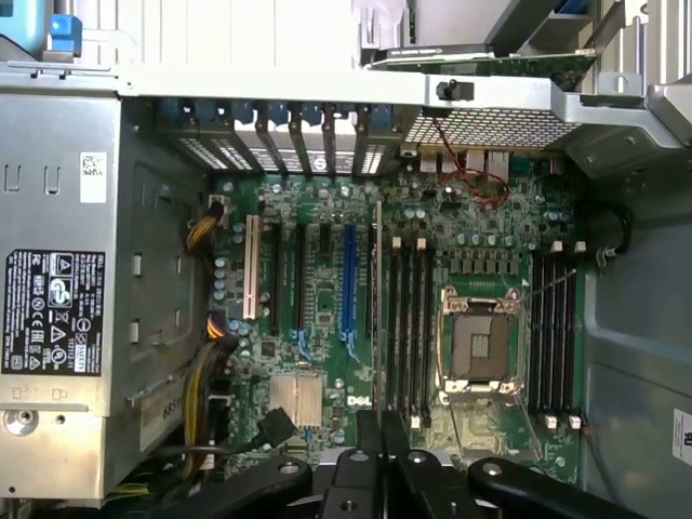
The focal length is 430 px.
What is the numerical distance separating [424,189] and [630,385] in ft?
0.710

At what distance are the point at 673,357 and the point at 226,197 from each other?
1.128ft

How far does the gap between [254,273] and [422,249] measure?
0.141 metres

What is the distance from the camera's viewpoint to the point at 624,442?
31.6 centimetres

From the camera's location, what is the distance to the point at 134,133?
234mm

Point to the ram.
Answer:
[377, 314]

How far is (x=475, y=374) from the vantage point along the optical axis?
36.9 centimetres

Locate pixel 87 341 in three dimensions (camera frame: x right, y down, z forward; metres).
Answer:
(-0.133, 0.040, 0.218)

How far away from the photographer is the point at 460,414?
0.370 metres

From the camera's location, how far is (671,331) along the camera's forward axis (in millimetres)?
274

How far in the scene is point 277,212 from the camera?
36.9 centimetres

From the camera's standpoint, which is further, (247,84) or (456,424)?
(456,424)

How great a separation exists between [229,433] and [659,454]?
0.320 metres

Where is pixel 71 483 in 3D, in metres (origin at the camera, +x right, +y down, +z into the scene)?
(-0.142, 0.114, 0.219)

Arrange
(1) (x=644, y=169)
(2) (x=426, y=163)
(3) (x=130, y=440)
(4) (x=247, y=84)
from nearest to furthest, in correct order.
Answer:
(4) (x=247, y=84)
(3) (x=130, y=440)
(1) (x=644, y=169)
(2) (x=426, y=163)

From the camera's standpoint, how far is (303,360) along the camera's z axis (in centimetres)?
36.8

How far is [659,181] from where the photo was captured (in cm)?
28.4

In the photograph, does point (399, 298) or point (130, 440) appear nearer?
point (130, 440)
